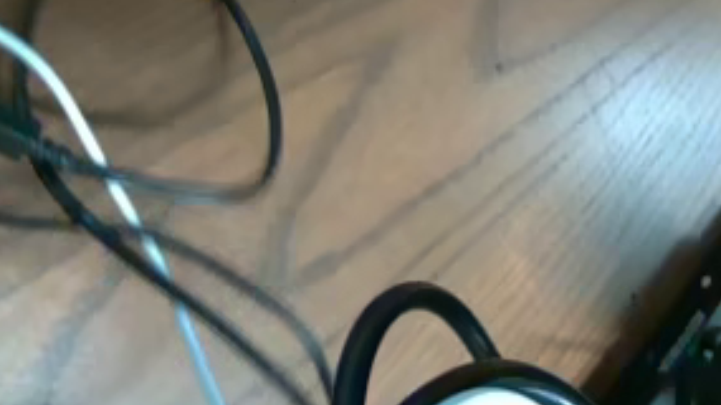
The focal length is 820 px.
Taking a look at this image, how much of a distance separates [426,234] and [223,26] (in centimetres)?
11.9

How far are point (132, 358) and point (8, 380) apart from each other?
3.8 centimetres

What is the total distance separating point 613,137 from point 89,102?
0.883 feet

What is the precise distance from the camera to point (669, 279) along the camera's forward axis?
1.469ft

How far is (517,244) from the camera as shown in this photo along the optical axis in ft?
1.220

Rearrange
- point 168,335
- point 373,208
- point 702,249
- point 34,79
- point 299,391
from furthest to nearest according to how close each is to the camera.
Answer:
point 702,249, point 373,208, point 299,391, point 168,335, point 34,79

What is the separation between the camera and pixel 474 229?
354mm

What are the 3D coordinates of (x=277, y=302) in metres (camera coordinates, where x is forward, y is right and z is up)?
(0.292, -0.030, -0.035)

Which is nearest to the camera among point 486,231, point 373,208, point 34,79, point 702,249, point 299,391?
point 34,79

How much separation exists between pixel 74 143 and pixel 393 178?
128mm

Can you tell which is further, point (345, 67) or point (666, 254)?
point (666, 254)

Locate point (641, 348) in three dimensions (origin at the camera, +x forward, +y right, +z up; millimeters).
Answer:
(430, 145, -75)

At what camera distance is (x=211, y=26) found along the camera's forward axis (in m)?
0.276

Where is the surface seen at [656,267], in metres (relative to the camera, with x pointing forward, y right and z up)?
(0.440, 0.157, -0.034)

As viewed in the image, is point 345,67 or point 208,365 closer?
point 208,365

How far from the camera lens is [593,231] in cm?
40.6

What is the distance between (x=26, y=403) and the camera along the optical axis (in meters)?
0.239

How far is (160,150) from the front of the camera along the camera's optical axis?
26.4 cm

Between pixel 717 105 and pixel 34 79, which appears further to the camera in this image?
pixel 717 105

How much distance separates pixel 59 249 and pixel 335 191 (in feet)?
0.343

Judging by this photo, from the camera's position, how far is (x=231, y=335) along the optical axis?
28.1 cm

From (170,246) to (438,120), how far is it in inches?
5.10

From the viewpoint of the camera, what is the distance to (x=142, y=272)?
0.261m
